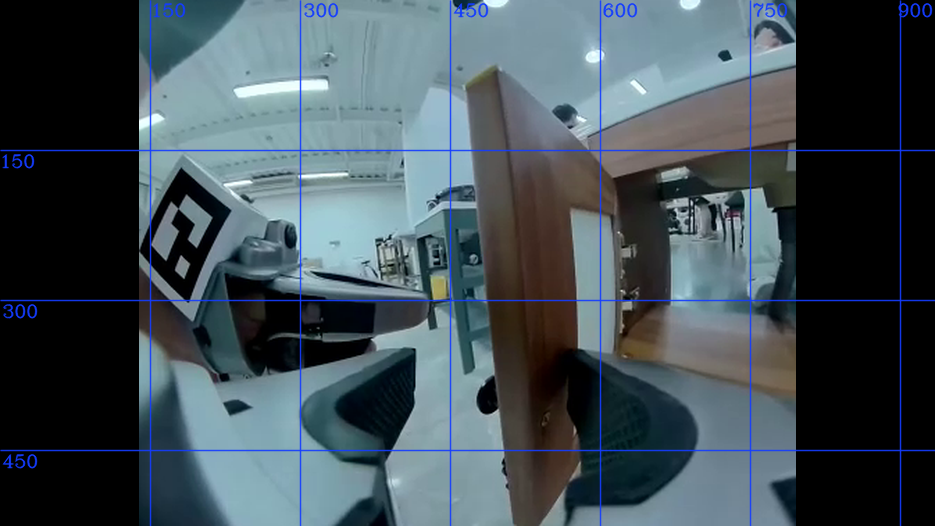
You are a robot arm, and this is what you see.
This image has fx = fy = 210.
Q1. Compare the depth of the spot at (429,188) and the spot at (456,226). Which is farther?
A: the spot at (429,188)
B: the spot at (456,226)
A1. A

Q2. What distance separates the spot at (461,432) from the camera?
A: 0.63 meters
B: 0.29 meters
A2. A

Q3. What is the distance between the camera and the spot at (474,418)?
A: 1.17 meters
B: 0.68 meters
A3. B

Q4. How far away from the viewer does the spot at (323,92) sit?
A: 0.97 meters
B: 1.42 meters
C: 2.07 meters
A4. C

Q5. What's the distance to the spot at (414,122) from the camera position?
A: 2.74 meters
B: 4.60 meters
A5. A

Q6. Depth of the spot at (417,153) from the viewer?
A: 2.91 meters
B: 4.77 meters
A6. A

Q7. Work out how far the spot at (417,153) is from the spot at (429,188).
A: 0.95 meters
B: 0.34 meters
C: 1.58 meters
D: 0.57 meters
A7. D

